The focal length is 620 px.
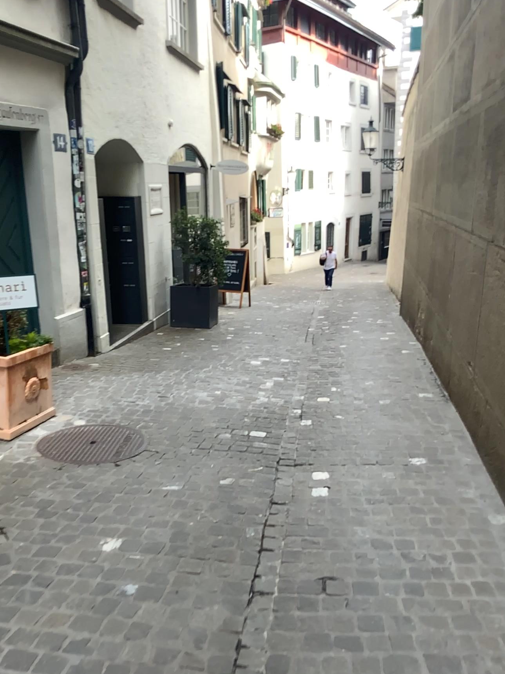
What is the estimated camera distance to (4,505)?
3156 millimetres

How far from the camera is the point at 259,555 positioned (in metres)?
2.74

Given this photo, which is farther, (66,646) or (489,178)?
(489,178)

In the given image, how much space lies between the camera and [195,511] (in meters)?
3.14

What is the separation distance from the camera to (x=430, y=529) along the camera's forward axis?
293cm

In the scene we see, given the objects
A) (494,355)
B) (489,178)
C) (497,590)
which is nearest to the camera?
(497,590)

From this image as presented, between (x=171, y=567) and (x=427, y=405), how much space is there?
2798 millimetres

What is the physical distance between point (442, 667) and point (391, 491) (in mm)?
1367

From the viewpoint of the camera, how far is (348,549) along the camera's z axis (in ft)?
9.12

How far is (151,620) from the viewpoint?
2285 mm

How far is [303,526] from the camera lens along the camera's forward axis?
9.87 feet

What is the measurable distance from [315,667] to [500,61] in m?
3.42

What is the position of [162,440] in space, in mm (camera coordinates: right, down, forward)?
(-598, 692, 4152)

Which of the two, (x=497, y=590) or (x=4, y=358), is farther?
(x=4, y=358)

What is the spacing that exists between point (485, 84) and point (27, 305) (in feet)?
10.8

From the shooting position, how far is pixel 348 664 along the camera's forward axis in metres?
2.06

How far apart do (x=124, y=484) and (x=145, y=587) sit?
102cm

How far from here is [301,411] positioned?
15.6 feet

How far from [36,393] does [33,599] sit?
216 centimetres

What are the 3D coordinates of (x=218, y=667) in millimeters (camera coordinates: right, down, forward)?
(-112, 1094, 2063)

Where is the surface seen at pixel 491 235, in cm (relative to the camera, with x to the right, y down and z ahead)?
(148, -63, 385)

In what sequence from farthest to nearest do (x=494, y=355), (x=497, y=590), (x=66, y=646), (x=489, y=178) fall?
(x=489, y=178)
(x=494, y=355)
(x=497, y=590)
(x=66, y=646)
